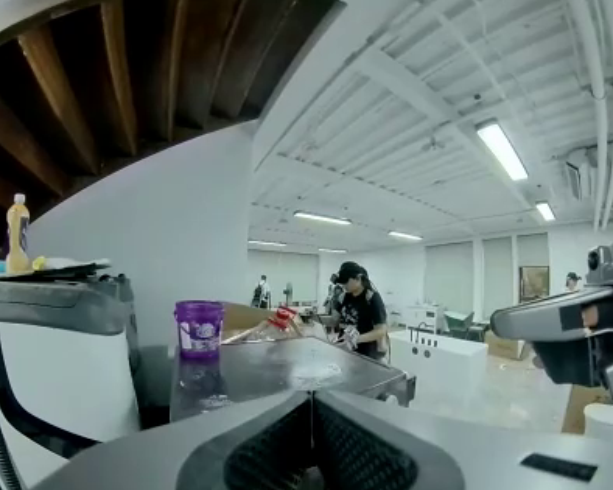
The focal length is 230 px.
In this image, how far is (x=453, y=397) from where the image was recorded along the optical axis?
2.205 m

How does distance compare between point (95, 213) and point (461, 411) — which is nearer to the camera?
point (95, 213)

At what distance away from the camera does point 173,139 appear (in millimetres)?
1592

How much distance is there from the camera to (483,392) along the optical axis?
2207 mm

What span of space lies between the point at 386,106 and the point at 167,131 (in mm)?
1782

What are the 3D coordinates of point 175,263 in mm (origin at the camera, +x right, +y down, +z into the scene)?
(-946, 116, 1569)

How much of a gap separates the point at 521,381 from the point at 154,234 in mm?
4668

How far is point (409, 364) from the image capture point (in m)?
2.858

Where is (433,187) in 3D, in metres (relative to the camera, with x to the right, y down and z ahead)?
(1.937, -0.928, 3.371)

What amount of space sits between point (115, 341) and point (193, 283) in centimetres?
124.3

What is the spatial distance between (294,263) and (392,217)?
244.2 cm

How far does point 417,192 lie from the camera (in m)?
3.612

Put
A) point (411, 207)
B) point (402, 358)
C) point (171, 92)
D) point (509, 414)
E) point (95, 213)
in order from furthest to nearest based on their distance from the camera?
1. point (411, 207)
2. point (402, 358)
3. point (509, 414)
4. point (95, 213)
5. point (171, 92)

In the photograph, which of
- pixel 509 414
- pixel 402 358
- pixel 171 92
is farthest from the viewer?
pixel 402 358

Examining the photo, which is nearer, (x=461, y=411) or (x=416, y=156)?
(x=461, y=411)

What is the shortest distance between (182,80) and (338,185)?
2.676 metres

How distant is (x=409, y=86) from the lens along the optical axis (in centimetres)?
144.8

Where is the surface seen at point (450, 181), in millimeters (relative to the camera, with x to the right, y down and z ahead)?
(2061, -971, 3086)

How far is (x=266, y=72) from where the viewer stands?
1.528m

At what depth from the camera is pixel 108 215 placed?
1346mm

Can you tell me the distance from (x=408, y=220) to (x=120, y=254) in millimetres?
4992

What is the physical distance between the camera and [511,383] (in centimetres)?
229.3
